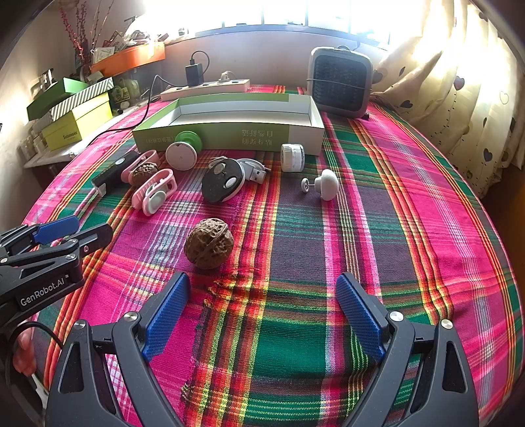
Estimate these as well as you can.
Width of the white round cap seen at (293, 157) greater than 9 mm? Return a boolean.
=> True
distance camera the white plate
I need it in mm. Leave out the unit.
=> Not visible
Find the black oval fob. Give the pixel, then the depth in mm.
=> (222, 180), 158 mm
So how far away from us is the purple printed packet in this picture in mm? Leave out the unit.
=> Can't see any purple printed packet
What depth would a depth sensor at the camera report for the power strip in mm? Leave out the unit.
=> 438
